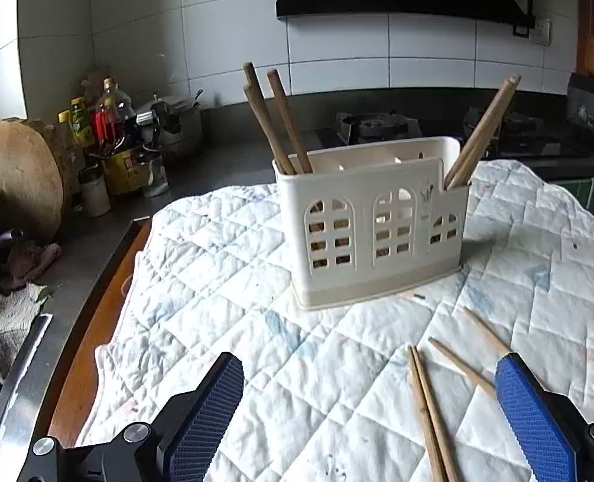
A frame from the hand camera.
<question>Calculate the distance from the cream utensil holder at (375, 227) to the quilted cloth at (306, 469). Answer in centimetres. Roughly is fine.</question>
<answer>Roughly 22cm.</answer>
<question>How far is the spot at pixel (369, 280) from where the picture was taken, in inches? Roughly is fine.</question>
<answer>About 14in.</answer>
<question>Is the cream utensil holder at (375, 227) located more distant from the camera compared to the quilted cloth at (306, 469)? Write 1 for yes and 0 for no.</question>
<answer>1</answer>
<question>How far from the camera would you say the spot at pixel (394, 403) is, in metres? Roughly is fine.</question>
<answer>Close to 0.25m.</answer>
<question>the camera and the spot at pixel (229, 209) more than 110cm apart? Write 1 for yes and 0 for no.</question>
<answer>0</answer>
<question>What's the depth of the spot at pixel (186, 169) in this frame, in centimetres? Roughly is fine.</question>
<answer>Approximately 93cm.</answer>
